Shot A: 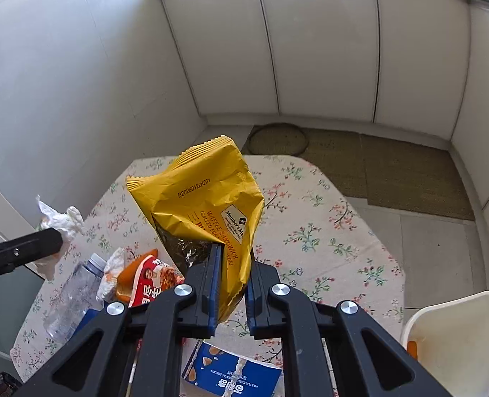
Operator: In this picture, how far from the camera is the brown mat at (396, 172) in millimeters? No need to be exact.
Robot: 672mm
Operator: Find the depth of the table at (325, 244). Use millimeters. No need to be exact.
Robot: 292mm
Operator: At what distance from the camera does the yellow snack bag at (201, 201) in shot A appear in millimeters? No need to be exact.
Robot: 123mm
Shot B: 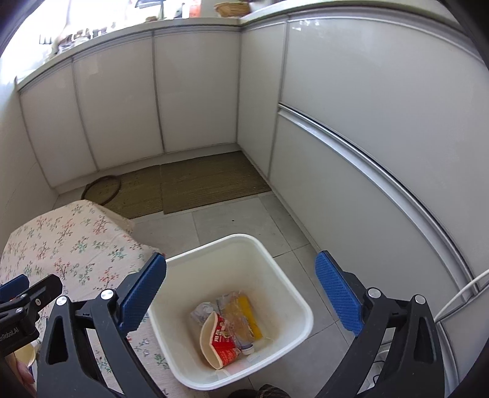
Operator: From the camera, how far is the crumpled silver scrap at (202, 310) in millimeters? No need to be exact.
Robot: 422mm
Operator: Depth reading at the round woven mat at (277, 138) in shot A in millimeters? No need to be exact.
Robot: 906mm
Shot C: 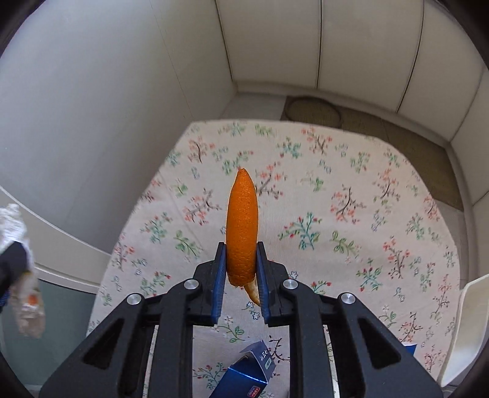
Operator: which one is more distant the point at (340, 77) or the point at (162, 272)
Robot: The point at (340, 77)
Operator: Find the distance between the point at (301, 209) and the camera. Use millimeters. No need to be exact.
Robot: 235mm
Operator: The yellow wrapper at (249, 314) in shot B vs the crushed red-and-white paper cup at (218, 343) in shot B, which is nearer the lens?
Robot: The crushed red-and-white paper cup
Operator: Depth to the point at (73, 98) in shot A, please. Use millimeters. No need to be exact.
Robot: 425mm
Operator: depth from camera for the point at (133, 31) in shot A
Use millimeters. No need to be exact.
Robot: 530mm
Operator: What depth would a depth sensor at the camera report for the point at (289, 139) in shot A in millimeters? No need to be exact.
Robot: 886mm
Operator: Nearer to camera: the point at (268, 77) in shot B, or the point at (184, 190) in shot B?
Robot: The point at (268, 77) in shot B
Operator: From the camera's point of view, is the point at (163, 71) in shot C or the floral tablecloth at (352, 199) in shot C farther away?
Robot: The point at (163, 71) in shot C
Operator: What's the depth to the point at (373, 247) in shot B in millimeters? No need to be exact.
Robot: 332mm
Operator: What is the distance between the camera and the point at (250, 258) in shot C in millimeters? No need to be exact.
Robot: 108mm
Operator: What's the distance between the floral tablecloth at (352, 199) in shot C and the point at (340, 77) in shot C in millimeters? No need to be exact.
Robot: 666mm
